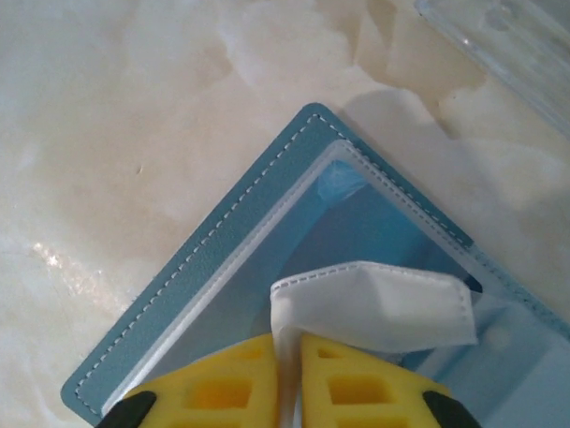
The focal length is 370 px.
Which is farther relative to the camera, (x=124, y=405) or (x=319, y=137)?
(x=319, y=137)

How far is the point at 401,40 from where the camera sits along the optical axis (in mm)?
102

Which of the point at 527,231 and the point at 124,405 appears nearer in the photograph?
the point at 124,405

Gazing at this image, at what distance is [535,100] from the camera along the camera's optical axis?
102 mm

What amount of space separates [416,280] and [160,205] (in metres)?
0.071

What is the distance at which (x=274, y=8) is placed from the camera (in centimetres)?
10.1

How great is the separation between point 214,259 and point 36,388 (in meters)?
0.061

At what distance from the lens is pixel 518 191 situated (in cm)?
10.2

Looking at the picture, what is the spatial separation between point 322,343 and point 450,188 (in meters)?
0.056

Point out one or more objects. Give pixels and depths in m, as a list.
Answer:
- marbled worktop (101, 126): 0.101 m

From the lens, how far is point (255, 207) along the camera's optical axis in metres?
0.100

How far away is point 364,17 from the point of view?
10.1 centimetres

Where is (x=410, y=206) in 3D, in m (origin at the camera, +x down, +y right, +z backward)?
(-0.002, 0.035, -0.101)

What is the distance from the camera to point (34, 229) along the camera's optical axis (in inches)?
3.98

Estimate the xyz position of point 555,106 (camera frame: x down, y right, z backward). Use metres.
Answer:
(-0.030, 0.076, -0.102)

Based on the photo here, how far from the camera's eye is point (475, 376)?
0.101 meters
